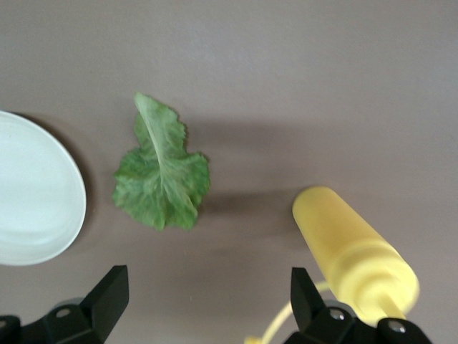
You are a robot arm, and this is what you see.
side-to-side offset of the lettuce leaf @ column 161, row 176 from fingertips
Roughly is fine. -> I'd say 3 in left.
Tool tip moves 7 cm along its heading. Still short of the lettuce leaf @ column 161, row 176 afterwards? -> Yes
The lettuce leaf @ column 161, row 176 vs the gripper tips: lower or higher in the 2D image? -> The lettuce leaf @ column 161, row 176 is higher in the 2D image.
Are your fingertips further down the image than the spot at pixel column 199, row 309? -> No.
